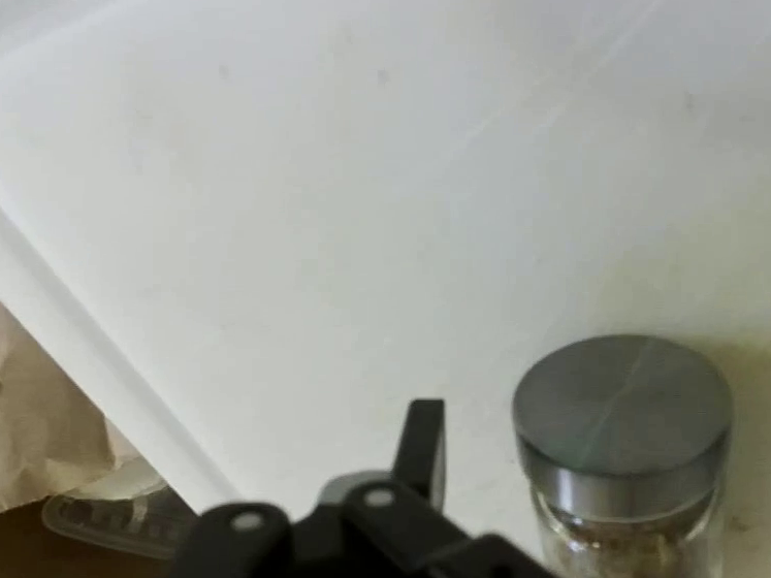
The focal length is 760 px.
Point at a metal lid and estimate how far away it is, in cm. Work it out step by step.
Location: (622, 399)
Endpoints: (515, 427), (730, 427)
Apparent size = 730 - 515 = 215 px
Actual size ~ 4.3 cm
Depth = focal length * actual size / apparent size = 760 * 4.3 / 215 = 15.2 cm
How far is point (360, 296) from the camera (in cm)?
18.1
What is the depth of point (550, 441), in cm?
15.1
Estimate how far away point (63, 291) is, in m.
0.19
